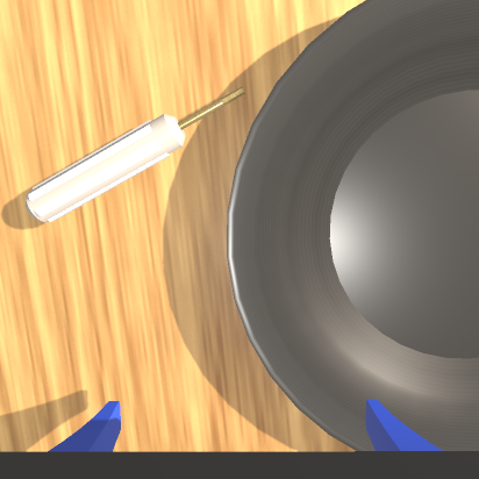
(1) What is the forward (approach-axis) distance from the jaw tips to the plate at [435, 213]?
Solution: approx. 3.1 in
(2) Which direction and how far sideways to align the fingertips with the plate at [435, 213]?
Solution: right by 3.3 in
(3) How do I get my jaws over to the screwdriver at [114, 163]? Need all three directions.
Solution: left by 2.1 in, up by 2.5 in, forward by 2.9 in
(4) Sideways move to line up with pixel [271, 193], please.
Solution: right by 0.5 in
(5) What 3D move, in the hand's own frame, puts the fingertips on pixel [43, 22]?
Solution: left by 3.4 in, up by 4.9 in, forward by 3.5 in
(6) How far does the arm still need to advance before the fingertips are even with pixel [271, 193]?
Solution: approx. 2.7 in
